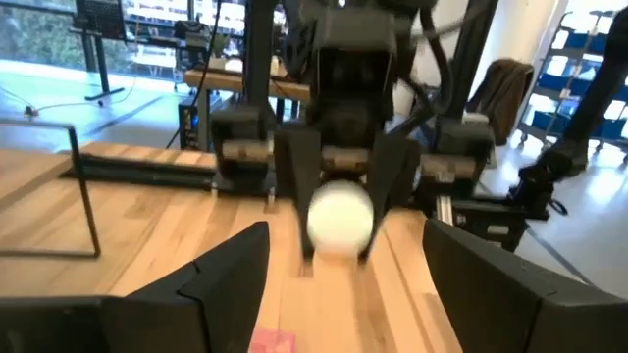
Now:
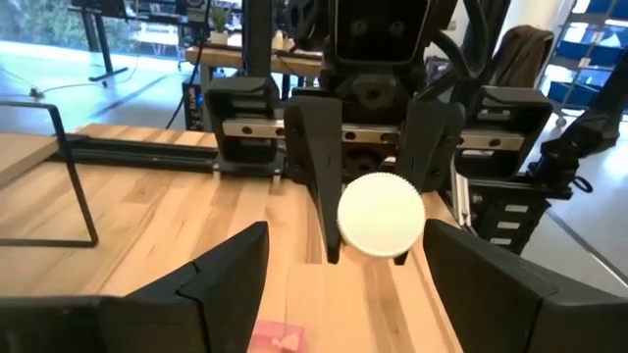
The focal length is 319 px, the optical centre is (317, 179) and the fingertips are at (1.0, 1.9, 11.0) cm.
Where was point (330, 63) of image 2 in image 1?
[314, 100]
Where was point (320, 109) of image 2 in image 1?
[303, 138]
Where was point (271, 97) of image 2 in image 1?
[264, 126]
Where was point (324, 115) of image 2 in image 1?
[307, 143]
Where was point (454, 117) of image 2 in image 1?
[414, 148]
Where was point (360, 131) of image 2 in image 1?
[338, 159]
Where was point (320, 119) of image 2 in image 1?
[303, 146]
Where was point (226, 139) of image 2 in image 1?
[224, 161]
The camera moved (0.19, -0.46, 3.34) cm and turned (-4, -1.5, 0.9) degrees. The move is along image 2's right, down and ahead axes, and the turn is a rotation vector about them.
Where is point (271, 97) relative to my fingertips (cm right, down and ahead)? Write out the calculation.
In image 1: (264, 126)
Lens distortion: small
With the camera's turn undone = (264, 126) rotated by (4, 1.5, -0.9) degrees = (271, 104)
Disparity in y = 104 - 97 = 7 px, too small to triangulate
Depth by eye: about 17.9 cm
Right of the camera = (x - centre x) * depth / focal length = (271 - 317) * 17.9 / 319 = -2.6 cm
Down from the camera = (y - centre y) * depth / focal length = (97 - 179) * 17.9 / 319 = -4.6 cm
Offset = (right, down, depth) - fingertips = (-2.6, -4.6, 17.9) - (1.0, 1.9, 11.0) = (-3.6, -6.5, 6.9) cm
Between the fingers? no
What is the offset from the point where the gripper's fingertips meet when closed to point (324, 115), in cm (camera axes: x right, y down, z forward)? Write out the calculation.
In image 1: (307, 143)
Lens distortion: small
With the camera's turn undone = (307, 143) rotated by (4, 1.5, -0.9) degrees = (315, 120)
Disparity in x = 315 - 324 = -9 px, too small to triangulate
Depth by eye: about 15.8 cm
Right of the camera = (x - centre x) * depth / focal length = (324 - 317) * 15.8 / 319 = 0.3 cm
Down from the camera = (y - centre y) * depth / focal length = (115 - 179) * 15.8 / 319 = -3.2 cm
Offset = (right, down, depth) - fingertips = (0.3, -3.2, 15.8) - (1.0, 1.9, 11.0) = (-0.7, -5.1, 4.8) cm
Between the fingers? no
